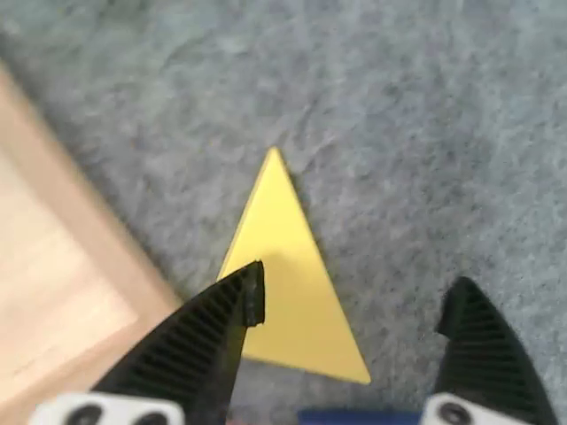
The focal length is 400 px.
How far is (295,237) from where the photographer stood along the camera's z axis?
0.134 metres

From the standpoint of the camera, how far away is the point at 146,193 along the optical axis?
0.123 meters

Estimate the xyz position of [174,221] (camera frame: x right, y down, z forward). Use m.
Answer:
(-0.038, 0.003, 0.127)

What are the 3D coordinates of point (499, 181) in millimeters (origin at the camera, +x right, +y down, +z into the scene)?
(76, -12, 149)

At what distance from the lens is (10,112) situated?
10.4cm

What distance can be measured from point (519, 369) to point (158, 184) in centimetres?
10.6

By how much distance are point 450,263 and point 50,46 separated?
0.488ft

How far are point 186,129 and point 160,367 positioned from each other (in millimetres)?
68

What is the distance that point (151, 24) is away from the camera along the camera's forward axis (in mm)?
111

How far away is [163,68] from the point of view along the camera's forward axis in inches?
4.53

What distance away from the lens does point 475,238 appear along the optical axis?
15.4 centimetres

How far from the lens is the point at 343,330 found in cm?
14.9

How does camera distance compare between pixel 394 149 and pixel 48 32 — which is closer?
pixel 48 32

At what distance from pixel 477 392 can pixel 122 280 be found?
3.92 inches

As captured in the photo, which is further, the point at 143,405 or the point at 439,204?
the point at 439,204

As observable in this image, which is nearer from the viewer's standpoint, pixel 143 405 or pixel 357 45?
pixel 143 405

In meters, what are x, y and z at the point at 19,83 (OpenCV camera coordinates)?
(-0.074, -0.035, 0.108)

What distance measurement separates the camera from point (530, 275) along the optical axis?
0.164 metres

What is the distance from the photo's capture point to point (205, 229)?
130mm

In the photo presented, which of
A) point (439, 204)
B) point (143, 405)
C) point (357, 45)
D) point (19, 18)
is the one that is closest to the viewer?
point (143, 405)

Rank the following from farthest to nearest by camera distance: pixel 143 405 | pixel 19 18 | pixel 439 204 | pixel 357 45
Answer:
pixel 439 204, pixel 357 45, pixel 19 18, pixel 143 405

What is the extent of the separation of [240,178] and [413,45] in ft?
0.231

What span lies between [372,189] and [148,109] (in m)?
0.077
